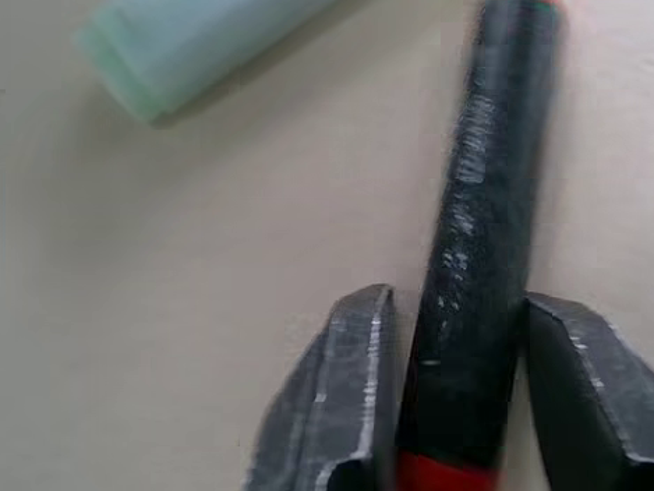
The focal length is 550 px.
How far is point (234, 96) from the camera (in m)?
0.115
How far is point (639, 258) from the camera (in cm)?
10.2
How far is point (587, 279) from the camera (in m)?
0.102
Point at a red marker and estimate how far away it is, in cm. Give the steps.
Pixel: (480, 216)
Edge pixels: (429, 269), (525, 285)
Apparent span = √((525 − 429)² + (285 − 269)²) = 97 px
True span ≈ 1.7 cm
Distance = focal length × true span ÷ apparent span = 550 × 1.7 ÷ 97 = 9.6 cm
